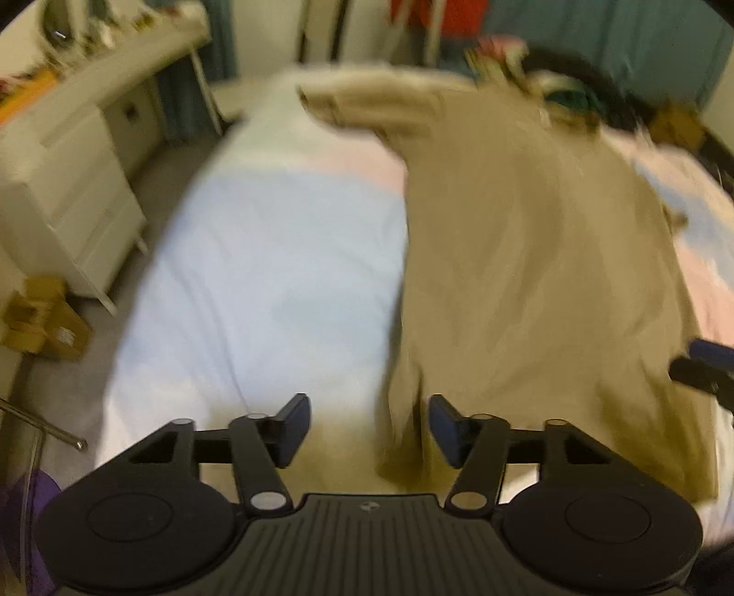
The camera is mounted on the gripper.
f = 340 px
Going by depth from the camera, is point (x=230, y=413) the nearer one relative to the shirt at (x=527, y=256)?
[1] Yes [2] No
[1] Yes
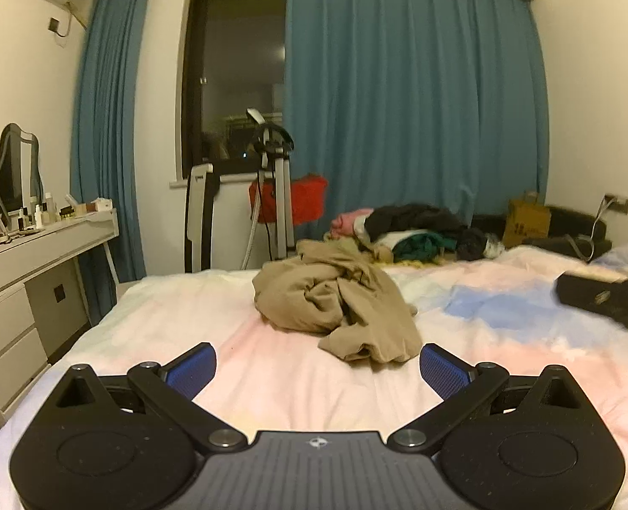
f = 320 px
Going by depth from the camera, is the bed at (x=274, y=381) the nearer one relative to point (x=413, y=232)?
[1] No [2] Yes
[2] Yes
